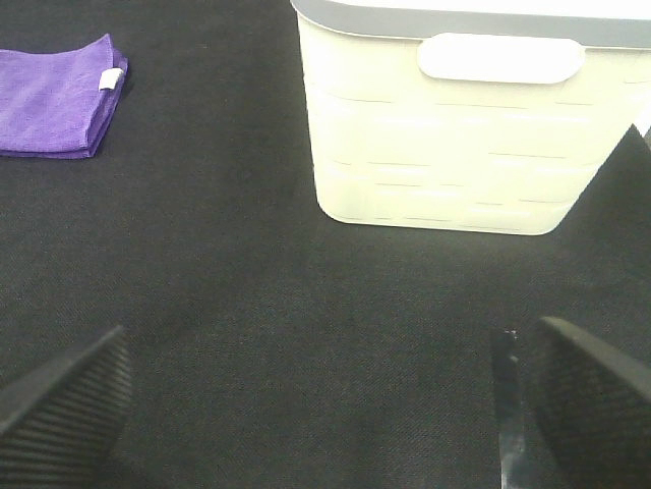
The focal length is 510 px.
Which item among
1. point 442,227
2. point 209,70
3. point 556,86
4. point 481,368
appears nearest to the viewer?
point 556,86

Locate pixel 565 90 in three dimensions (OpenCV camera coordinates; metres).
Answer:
(0.147, -0.084, 0.315)

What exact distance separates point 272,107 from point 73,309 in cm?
28.4

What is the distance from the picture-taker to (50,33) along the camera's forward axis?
0.626 m

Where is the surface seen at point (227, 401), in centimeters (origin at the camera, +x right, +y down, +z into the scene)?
(-6.9, 12.2, 35.7)

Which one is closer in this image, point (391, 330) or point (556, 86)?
point (556, 86)

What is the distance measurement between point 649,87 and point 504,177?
0.108 metres

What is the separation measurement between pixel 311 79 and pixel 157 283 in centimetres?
20.6

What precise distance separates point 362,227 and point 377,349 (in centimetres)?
11.7

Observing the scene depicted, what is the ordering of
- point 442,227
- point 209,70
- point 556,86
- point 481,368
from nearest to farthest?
point 556,86 → point 481,368 → point 442,227 → point 209,70

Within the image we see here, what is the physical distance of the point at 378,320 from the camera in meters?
0.399

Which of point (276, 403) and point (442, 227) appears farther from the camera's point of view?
point (442, 227)

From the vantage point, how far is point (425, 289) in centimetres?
41.8

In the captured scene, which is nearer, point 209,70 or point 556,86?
point 556,86

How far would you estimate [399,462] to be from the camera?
0.336 m

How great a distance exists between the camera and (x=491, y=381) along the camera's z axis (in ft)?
1.219

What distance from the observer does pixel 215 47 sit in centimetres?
62.1

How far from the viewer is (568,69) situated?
0.298 m

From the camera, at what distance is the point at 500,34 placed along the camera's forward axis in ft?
0.944

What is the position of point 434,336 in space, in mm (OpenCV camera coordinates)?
(84, 84, 392)

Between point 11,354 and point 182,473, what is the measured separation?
0.158 meters

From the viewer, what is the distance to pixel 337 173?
0.398m

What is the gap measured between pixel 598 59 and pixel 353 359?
25.2 cm
